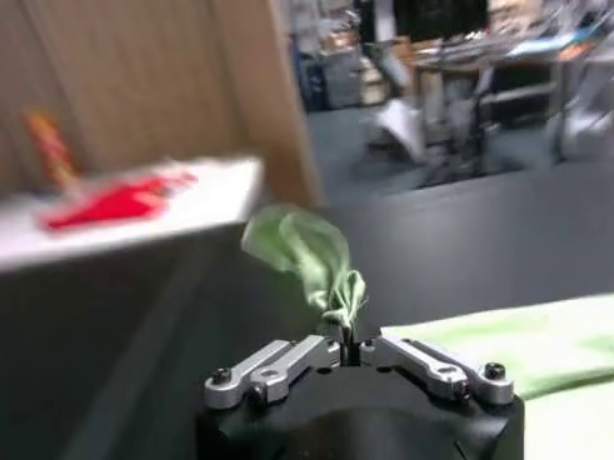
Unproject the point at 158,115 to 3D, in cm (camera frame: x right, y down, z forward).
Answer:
(-48.0, -37.0, 135.5)

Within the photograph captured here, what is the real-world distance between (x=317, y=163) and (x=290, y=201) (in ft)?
8.796

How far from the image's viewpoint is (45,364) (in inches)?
16.74

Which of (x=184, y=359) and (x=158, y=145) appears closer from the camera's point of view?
(x=184, y=359)

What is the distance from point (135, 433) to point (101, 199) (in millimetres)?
683

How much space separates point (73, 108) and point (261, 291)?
1.137 meters

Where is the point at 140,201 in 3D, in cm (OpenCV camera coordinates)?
(-32.8, -5.6, 83.2)

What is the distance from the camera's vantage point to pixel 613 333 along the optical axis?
276mm

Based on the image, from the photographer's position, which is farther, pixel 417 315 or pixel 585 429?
pixel 417 315

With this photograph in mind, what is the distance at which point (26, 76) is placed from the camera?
133.6 cm

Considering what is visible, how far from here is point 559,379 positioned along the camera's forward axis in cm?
24.2

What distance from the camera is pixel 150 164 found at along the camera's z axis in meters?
1.406

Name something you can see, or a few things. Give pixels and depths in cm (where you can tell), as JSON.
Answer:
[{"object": "shirt", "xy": [580, 356], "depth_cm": 25.2}, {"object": "cloth", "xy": [300, 246]}]

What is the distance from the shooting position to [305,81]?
682.9 centimetres

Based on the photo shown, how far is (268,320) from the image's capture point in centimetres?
41.2

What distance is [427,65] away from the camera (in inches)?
101.11

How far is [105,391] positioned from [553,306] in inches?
15.48

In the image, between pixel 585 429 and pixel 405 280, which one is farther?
pixel 405 280
